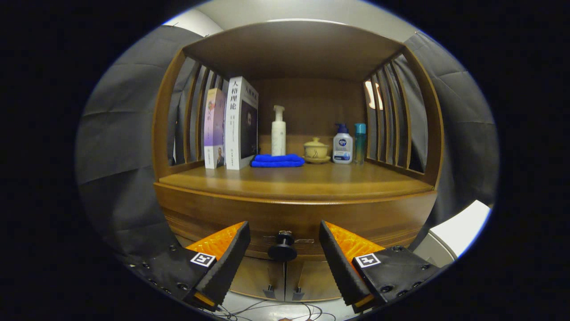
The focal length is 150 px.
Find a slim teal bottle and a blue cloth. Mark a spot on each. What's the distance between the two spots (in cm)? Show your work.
Slim teal bottle: at (361, 126), depth ≈ 38.2 cm
Blue cloth: at (264, 161), depth ≈ 36.2 cm
Offset across the image ≈ 30.3 cm
Depth offset = 38.2 - 36.2 = 2.0 cm
Distance = √(offset across the image² + depth offset²) = √(30.3² + 2.0²) = 30.4 cm
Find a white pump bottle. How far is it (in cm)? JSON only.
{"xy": [278, 125], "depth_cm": 40.6}
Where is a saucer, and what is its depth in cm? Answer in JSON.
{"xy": [317, 161], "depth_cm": 40.6}
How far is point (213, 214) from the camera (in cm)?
18.9
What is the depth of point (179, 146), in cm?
65.5
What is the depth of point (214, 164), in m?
0.334
